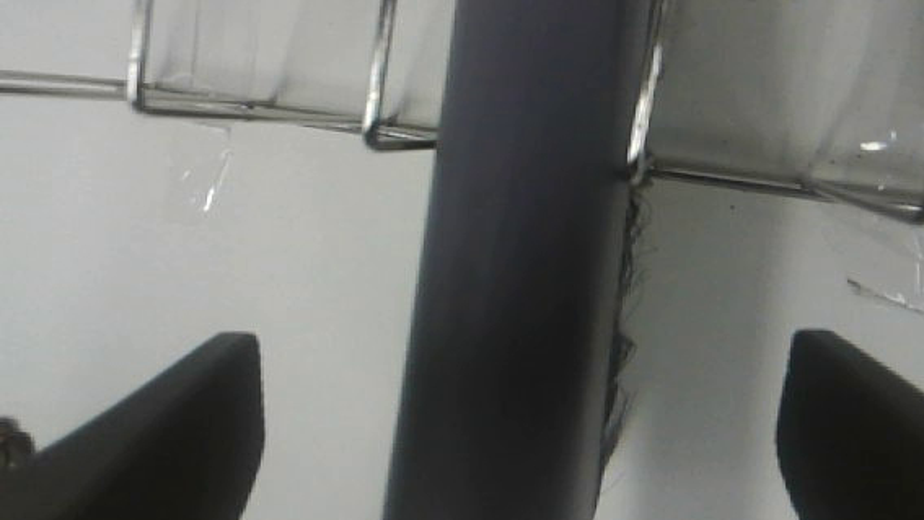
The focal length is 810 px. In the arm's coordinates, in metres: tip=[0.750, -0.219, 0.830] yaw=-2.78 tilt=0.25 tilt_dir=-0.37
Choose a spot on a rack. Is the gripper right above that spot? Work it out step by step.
Rack: pixel (915, 206)
Spot straight below the gripper: (581, 225)
Gap right in the picture: about 0.079 m
Gap up in the picture: about 0.010 m
Picture right, in the arm's axes = (cos(yaw), sin(yaw)) = (cos(-2.78), sin(-2.78)) = (-0.935, -0.354)
Picture up, in the arm's axes = (-sin(yaw), cos(yaw)) = (0.354, -0.935)
Move = gap right * picture right + gap up * picture up = 0.079 * (-0.935, -0.354) + 0.010 * (0.354, -0.935) = (-0.070, -0.037) m
Target = tip + move = (0.750, -0.219) + (-0.070, -0.037) = (0.680, -0.256) m
Distance to move = sqrt((-0.070)^2 + (-0.037)^2) = 0.079 m
Lined up (within 0.02 m)? 0.079 >= 0.02, so no
